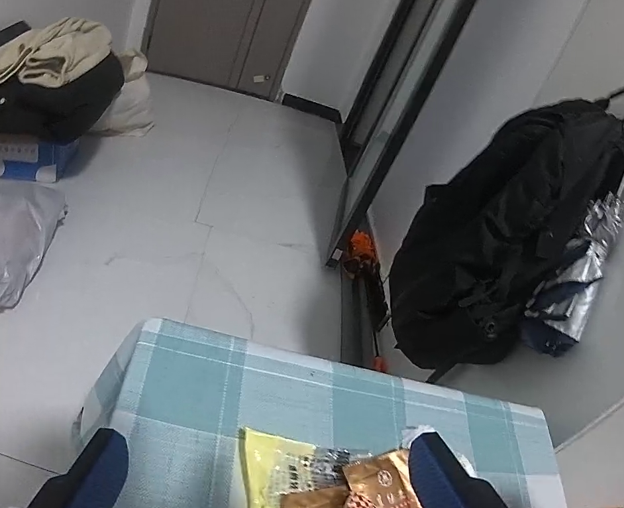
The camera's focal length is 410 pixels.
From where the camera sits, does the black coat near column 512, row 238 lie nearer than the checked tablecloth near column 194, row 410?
Nope

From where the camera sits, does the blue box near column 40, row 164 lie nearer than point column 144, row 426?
Nope

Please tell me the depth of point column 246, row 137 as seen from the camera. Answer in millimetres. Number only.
1715

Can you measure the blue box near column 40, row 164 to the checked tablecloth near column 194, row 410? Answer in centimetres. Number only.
108.5

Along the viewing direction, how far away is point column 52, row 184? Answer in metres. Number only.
1.019

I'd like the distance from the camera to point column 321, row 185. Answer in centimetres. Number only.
158.6

